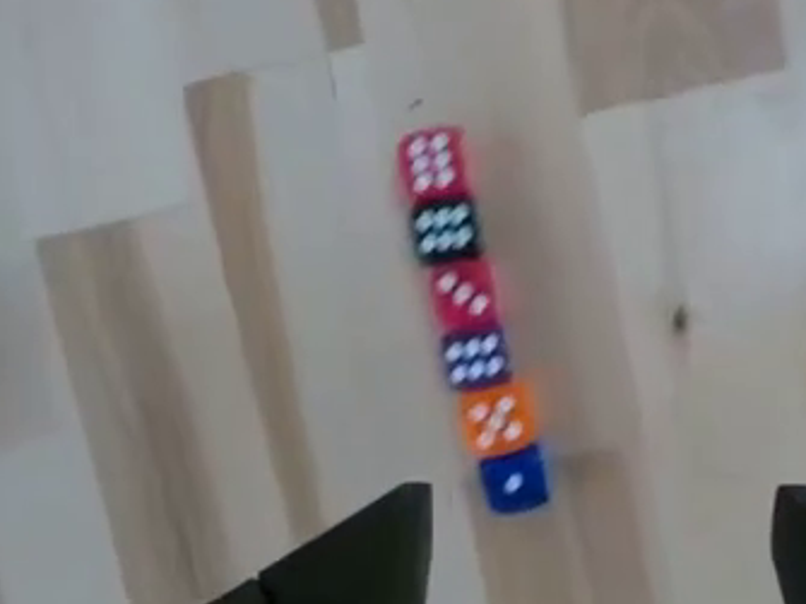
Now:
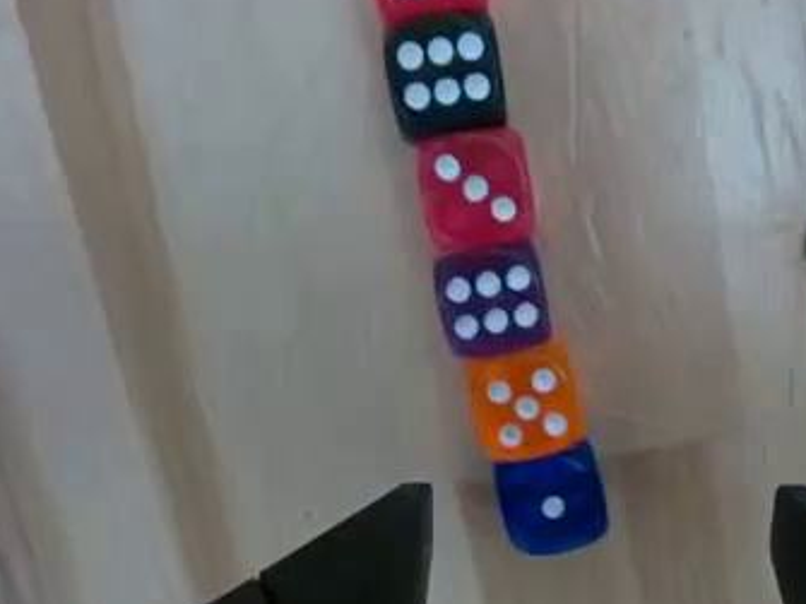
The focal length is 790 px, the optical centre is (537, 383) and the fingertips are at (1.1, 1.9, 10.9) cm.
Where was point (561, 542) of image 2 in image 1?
[521, 504]
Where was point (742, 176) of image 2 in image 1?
[634, 278]
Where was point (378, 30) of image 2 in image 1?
[409, 201]
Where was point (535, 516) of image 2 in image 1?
[503, 488]
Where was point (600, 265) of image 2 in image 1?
[545, 334]
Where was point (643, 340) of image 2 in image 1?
[574, 381]
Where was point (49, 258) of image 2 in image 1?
[219, 344]
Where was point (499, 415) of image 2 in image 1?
[478, 426]
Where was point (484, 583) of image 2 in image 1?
[476, 533]
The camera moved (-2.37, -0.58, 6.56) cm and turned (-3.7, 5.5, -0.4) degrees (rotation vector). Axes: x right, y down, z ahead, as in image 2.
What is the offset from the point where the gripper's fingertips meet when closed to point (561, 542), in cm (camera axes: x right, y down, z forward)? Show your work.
Same point in image 1: (521, 504)
Lens distortion: small
With the camera's turn undone = (521, 504) rotated by (3.7, -5.5, 0.4) degrees = (444, 452)
Shift in x = 444 - 561 = -117 px
Pixels from centre = 444 - 537 = -93 px
Depth = (focal length * move right - pixels from centre * move ahead) / shift = (790 * (-2.37) - (-93) * 6.56) / (-117) = (-1872.3 - (-610.08)) / (-117) = -1262.22 / (-117) = 10.8 cm
Right of the camera = (x - centre x) * depth / focal length = (561 - 537) * 10.8 / 790 = 0.3 cm
Down from the camera = (y - centre y) * depth / focal length = (542 - 383) * 10.8 / 790 = 2.2 cm
Offset = (right, down, depth) - fingertips = (0.3, 2.2, 10.8) - (1.1, 1.9, 10.9) = (-0.8, 0.3, -0.1) cm
If I closed now, would that point be between the fingertips? yes
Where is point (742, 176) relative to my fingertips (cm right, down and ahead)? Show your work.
Same point in image 1: (634, 278)
Lens distortion: small
With the camera's turn undone = (634, 278) rotated by (3.7, -5.5, 0.4) degrees = (559, 227)
Shift in x = 559 - 742 = -183 px
Pixels from centre = 559 - 537 = 22 px
Depth = (focal length * move right - pixels from centre * move ahead) / shift = (790 * (-2.37) - 22 * 6.56) / (-183) = (-1872.3 - 144.32) / (-183) = -2016.62 / (-183) = 11.0 cm
Right of the camera = (x - centre x) * depth / focal length = (742 - 537) * 11.0 / 790 = 2.9 cm
Down from the camera = (y - centre y) * depth / focal length = (176 - 383) * 11.0 / 790 = -2.9 cm
Offset = (right, down, depth) - fingertips = (2.9, -2.9, 11.0) - (1.1, 1.9, 10.9) = (1.8, -4.8, 0.1) cm
If I closed now, would that point be between the fingertips? no
